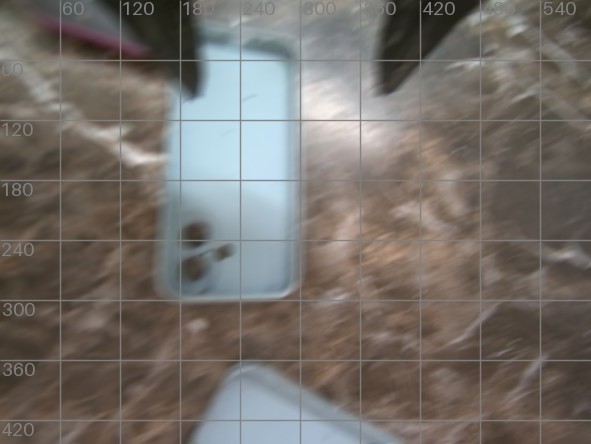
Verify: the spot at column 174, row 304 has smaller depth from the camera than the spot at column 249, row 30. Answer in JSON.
{"answer": true}

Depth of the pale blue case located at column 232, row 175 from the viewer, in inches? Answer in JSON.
{"answer_in": 5.8}

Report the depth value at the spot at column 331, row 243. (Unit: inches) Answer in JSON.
{"answer_in": 6.2}

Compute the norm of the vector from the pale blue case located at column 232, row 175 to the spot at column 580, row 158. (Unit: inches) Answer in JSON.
{"answer_in": 11.1}

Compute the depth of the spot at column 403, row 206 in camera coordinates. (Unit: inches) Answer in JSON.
{"answer_in": 6.7}

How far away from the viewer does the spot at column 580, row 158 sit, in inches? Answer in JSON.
{"answer_in": 8.3}

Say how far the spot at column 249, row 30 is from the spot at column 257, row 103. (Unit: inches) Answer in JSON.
{"answer_in": 1.9}

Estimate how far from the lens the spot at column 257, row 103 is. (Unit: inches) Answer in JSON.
{"answer_in": 6.1}

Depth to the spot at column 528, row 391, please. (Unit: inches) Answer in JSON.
{"answer_in": 6.9}

